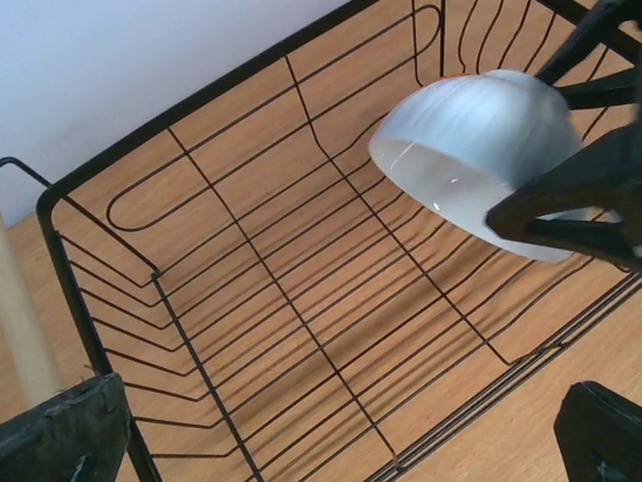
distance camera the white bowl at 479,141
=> 0.190 meters.
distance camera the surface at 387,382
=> 0.400 meters.
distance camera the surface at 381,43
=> 0.561 meters.
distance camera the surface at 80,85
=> 0.475 meters.
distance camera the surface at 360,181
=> 0.479 meters.
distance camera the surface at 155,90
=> 0.530 meters.
